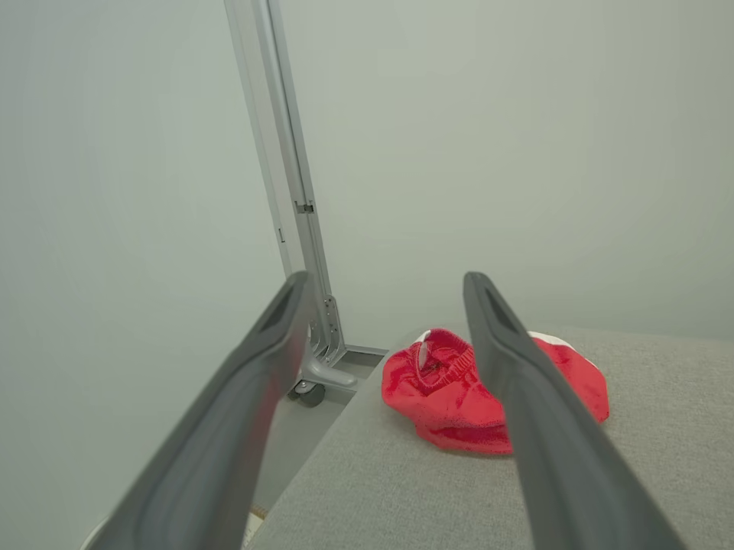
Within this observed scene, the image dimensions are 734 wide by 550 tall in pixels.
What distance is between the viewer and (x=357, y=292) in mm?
1027

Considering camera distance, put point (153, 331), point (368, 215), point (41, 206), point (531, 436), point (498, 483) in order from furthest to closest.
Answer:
point (368, 215) → point (153, 331) → point (41, 206) → point (498, 483) → point (531, 436)

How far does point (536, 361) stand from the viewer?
0.245 ft

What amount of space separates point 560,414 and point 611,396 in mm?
358

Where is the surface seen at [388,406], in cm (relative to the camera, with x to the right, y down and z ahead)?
(2.2, 13.7, 39.5)

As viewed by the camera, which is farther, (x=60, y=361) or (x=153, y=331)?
(x=153, y=331)

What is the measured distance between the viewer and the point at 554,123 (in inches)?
26.79

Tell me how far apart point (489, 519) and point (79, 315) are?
21.83 inches

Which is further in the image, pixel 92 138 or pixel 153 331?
pixel 153 331

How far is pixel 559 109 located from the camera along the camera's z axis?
0.669 meters

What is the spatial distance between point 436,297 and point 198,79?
0.680 meters

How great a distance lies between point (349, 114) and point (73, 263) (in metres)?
0.607

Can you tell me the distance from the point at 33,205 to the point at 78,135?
11.1 centimetres

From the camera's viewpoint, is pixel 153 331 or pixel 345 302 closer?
pixel 153 331

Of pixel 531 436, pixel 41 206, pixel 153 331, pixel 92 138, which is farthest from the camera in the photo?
pixel 153 331

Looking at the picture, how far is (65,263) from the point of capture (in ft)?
1.613

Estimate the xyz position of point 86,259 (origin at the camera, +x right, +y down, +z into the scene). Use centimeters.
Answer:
(-38.8, -2.2, 51.7)

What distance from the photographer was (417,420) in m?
0.349

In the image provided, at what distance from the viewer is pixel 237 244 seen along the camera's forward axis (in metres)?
0.793

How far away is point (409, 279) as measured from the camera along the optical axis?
94.1cm

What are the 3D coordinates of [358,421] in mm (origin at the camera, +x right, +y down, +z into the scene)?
(-8, 150, 387)

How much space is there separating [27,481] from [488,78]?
0.954 meters

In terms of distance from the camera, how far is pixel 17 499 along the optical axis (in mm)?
457
